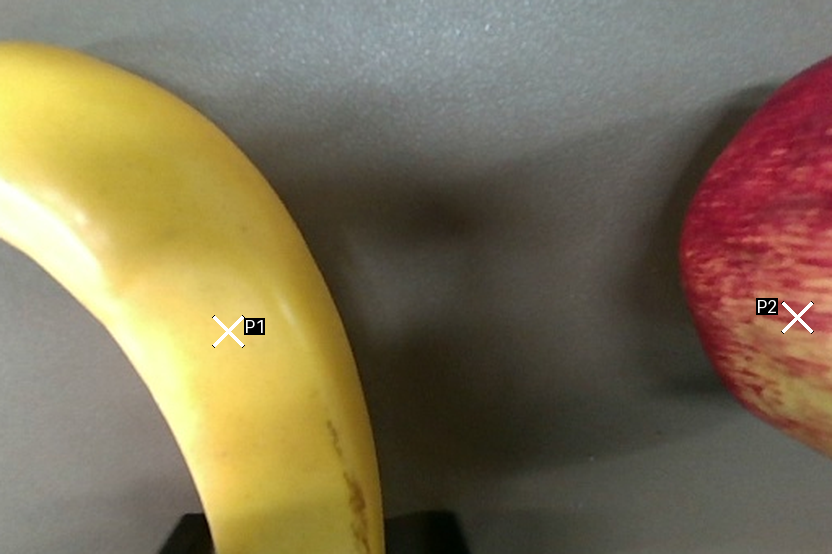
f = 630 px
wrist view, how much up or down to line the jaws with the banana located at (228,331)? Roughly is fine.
Up 6 cm
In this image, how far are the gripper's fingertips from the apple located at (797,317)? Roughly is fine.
About 12 cm
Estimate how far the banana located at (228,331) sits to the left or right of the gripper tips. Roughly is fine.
Left 1 cm
